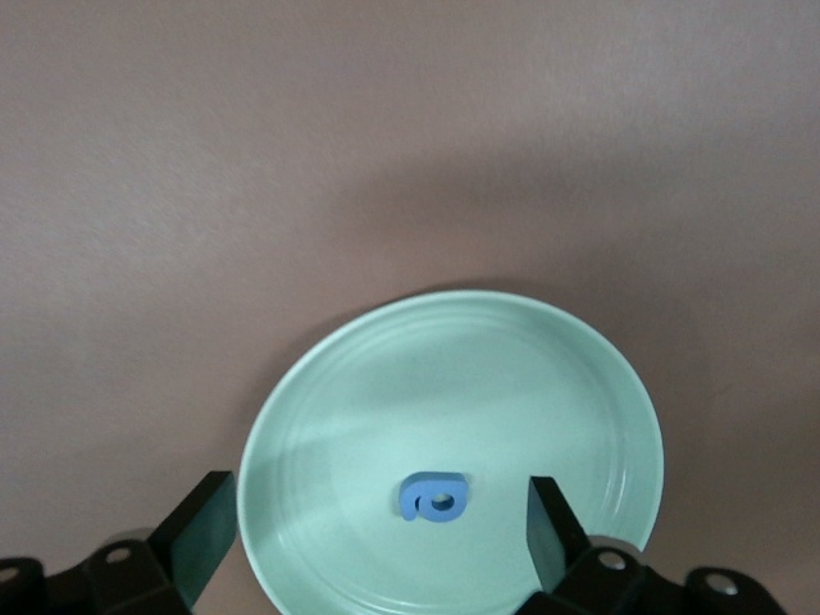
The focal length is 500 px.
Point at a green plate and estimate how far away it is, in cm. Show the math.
Position in the image: (449, 372)
Endpoints: (244, 452), (663, 452)
Apparent size = 663 - 244 = 419 px
Physical size ≈ 19.1 cm
Distance from the camera = focal length * physical size / apparent size = 500 * 19.1 / 419 = 22.8 cm
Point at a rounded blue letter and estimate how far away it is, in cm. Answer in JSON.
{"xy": [433, 496], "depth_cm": 25.1}
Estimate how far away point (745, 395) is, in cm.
26.5
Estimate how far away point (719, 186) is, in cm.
23.7
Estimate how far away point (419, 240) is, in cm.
22.8
